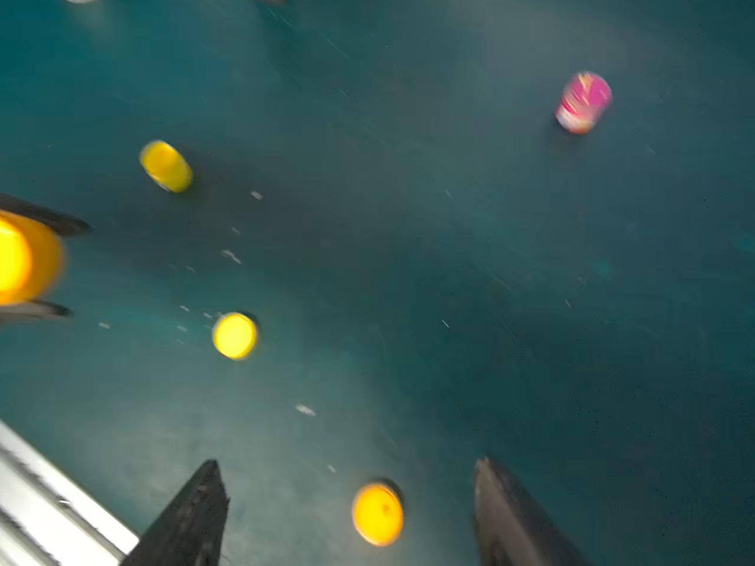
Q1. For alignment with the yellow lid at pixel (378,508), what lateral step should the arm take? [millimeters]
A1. Should be 24 millimeters to the right.

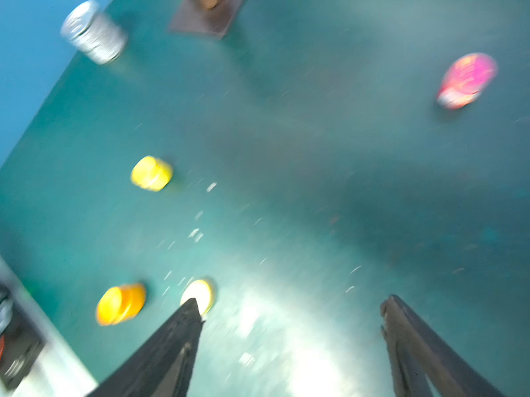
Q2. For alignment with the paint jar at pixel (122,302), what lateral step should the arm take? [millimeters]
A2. Should be 195 millimeters to the left.

